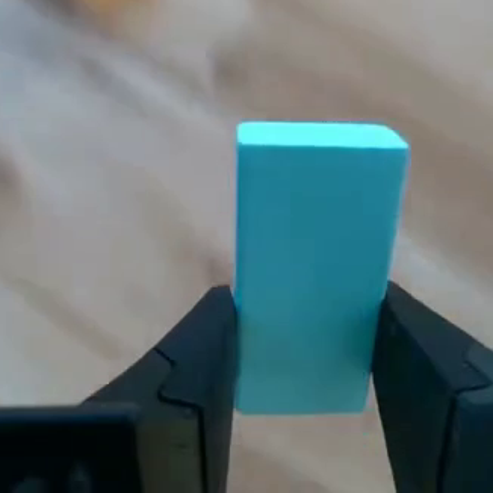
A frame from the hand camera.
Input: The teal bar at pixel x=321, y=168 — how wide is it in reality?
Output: 28 millimetres
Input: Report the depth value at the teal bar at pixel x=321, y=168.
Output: 83 millimetres
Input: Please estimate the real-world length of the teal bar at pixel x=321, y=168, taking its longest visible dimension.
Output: 59 millimetres
